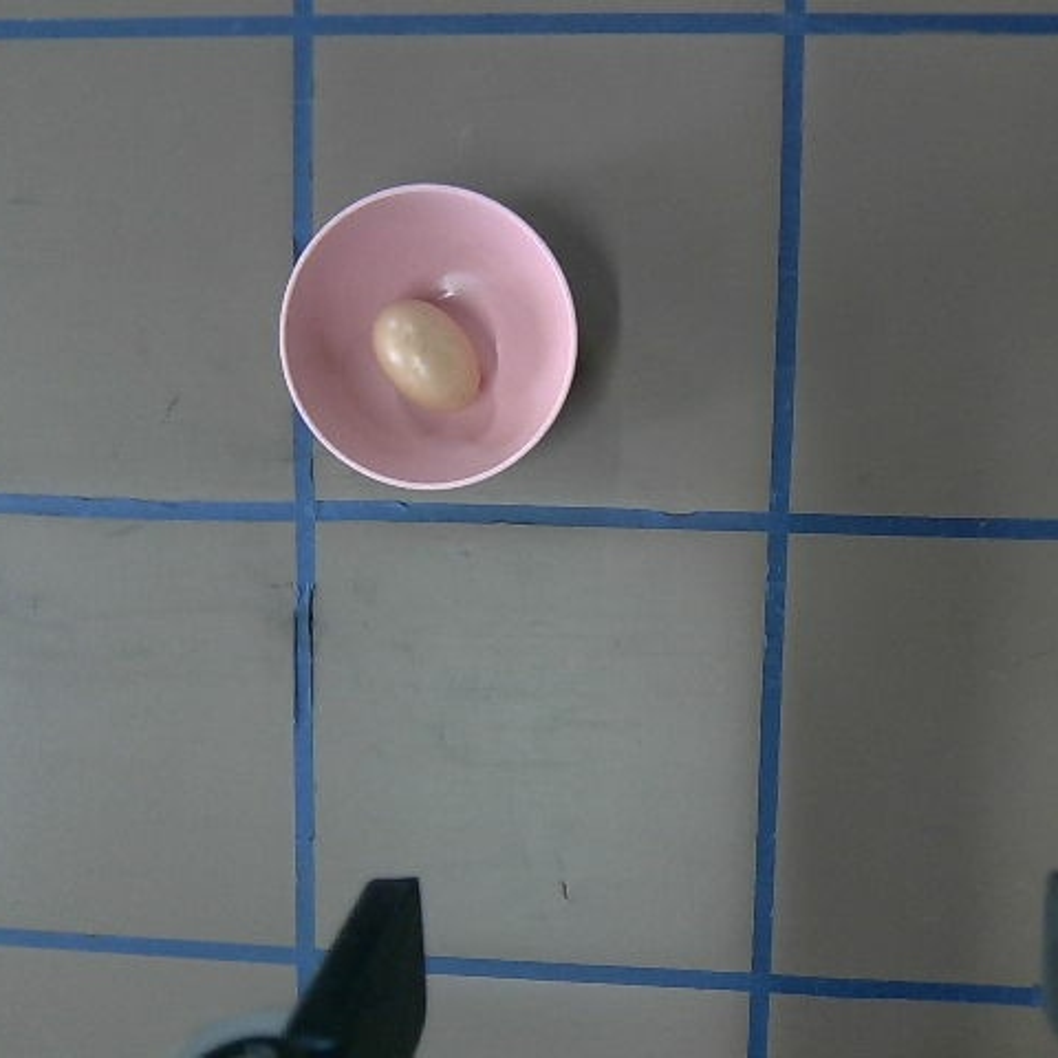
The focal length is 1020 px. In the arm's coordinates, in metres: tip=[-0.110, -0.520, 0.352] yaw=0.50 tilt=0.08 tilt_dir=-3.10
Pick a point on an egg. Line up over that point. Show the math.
Egg: pixel (424, 351)
Spot straight below the gripper: (722, 597)
Error right in the image: about -0.143 m
Error up in the image: about 0.122 m
Image right, in the arm's axes = (cos(yaw), sin(yaw)) = (cos(0.50), sin(0.50)) = (0.878, 0.479)
Image up, in the arm's axes = (-sin(yaw), cos(yaw)) = (-0.479, 0.878)
Move = error right * image right + error up * image up = -0.143 * (0.878, 0.479) + 0.122 * (-0.479, 0.878) = (-0.184, 0.039) m
New position = tip + move = (-0.110, -0.520) + (-0.184, 0.039) = (-0.294, -0.481) m
Length of the move = sqrt((-0.184)^2 + 0.039^2) = 0.188 m
Already lined up (within 0.02 m)? 0.188 >= 0.02, so no
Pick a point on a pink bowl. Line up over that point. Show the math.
Pink bowl: pixel (437, 243)
Spot straight below the gripper: (722, 597)
Error right in the image: about -0.134 m
Error up in the image: about 0.171 m
Image right, in the arm's axes = (cos(yaw), sin(yaw)) = (cos(0.50), sin(0.50)) = (0.878, 0.479)
Image up, in the arm's axes = (-sin(yaw), cos(yaw)) = (-0.479, 0.878)
Move = error right * image right + error up * image up = -0.134 * (0.878, 0.479) + 0.171 * (-0.479, 0.878) = (-0.200, 0.086) m
New position = tip + move = (-0.110, -0.520) + (-0.200, 0.086) = (-0.310, -0.434) m
Length of the move = sqrt((-0.200)^2 + 0.086^2) = 0.218 m
Already lined up (within 0.02 m)? 0.218 >= 0.02, so no
